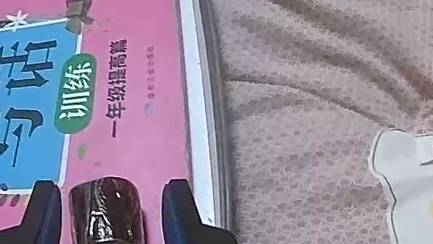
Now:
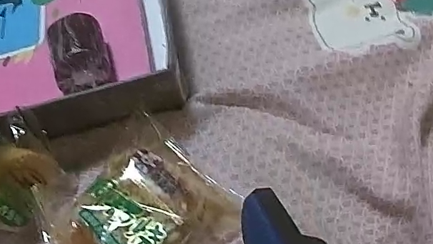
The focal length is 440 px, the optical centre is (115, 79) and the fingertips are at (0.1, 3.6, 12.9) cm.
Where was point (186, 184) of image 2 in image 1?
out of view
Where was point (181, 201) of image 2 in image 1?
out of view
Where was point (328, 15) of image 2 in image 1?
[408, 213]
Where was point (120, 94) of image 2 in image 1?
out of view
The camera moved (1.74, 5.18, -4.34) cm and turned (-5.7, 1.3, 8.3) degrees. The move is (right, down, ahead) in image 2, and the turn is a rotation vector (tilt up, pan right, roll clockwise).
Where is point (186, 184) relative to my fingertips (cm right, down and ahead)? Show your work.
In image 1: out of view, so can't triangulate
Depth by eye ≈ 15.4 cm
Right of the camera ≈ 2.6 cm
Down from the camera ≈ 3.8 cm
From the fingertips = (right, down, depth) - fingertips = (2.6, 3.8, 15.4) - (0.1, 3.6, 12.9) = (2.5, 0.2, 2.5) cm
Between the fingers? no
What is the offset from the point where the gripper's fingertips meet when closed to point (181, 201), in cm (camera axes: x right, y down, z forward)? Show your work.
In image 1: out of view, so can't triangulate
Depth by eye ≈ 14.5 cm
Right of the camera = (x - centre x) * depth / focal length = (181 - 115) * 14.5 / 440 = 2.2 cm
Down from the camera = (y - centre y) * depth / focal length = (201 - 79) * 14.5 / 440 = 4.0 cm
From the fingertips = (right, down, depth) - fingertips = (2.2, 4.0, 14.5) - (0.1, 3.6, 12.9) = (2.1, 0.4, 1.6) cm
Between the fingers? maybe
